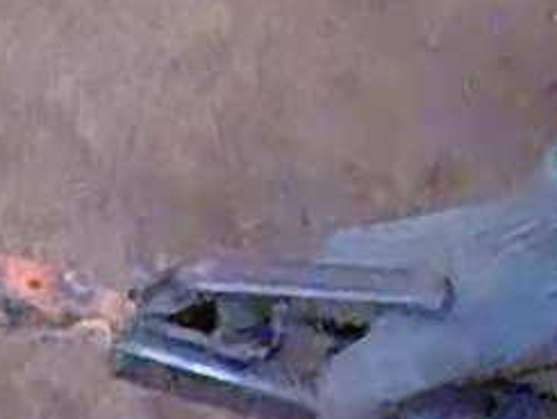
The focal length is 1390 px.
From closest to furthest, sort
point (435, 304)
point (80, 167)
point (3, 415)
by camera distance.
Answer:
point (435, 304)
point (3, 415)
point (80, 167)

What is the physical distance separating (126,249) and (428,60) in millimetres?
170

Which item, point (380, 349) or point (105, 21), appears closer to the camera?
point (380, 349)

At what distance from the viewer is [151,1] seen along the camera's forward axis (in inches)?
26.37

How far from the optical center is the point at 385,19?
0.675 metres

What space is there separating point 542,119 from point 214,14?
161 millimetres

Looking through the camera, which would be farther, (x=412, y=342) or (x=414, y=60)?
(x=414, y=60)

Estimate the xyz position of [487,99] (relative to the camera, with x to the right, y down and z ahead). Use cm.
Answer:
(9.6, -5.1, 65.2)

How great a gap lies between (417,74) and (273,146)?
0.256ft

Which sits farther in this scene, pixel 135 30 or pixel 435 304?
pixel 135 30

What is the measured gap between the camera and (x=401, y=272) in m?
0.462

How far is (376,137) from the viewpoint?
2.116 ft

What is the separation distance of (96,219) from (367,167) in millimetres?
125

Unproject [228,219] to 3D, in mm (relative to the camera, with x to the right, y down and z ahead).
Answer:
(-23, 5, 628)

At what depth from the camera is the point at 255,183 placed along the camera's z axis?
2.080 feet

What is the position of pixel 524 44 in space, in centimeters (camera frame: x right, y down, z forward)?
(11.5, -7.8, 66.7)

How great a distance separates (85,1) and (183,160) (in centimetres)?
9.9

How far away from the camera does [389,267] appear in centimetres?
46.3

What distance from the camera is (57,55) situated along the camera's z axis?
2.146ft

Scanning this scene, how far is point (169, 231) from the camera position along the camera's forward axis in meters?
0.625

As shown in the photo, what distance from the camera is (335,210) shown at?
630mm

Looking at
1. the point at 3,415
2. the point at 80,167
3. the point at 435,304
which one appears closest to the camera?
the point at 435,304

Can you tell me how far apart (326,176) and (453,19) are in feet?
0.347
